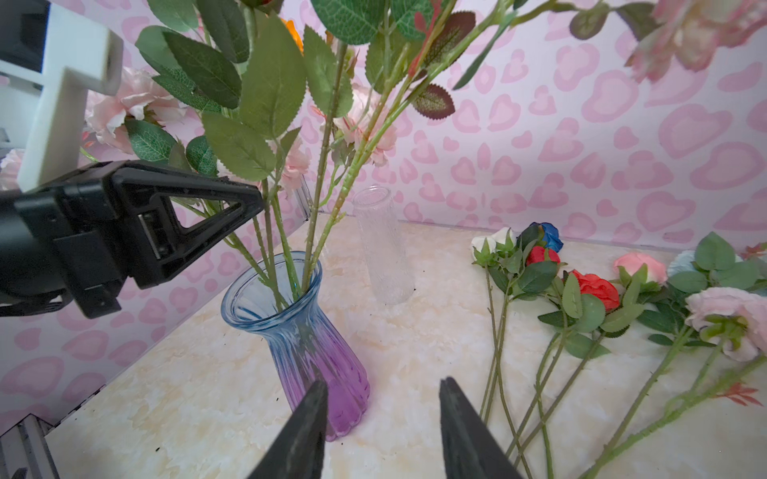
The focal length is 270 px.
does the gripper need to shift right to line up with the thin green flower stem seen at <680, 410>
Yes

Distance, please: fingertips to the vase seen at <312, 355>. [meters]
0.217

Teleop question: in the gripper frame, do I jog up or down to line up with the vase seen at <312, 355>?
down

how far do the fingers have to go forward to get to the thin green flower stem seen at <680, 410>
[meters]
0.114

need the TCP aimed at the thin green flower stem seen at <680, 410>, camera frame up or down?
down

